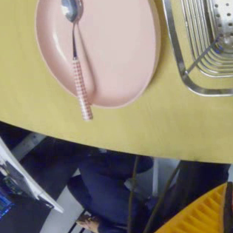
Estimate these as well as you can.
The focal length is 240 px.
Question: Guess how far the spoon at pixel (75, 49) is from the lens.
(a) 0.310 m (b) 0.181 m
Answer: a

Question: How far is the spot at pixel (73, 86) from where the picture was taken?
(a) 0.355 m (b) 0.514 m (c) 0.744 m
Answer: a

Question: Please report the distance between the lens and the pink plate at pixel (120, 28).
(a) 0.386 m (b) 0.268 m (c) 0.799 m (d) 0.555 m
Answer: b

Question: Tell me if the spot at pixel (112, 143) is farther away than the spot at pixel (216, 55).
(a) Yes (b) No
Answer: a

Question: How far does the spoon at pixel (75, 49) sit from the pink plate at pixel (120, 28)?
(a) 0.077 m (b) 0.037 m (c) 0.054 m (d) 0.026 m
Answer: a

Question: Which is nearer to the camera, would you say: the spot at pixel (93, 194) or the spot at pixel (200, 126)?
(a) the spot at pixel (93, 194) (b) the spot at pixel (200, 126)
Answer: b

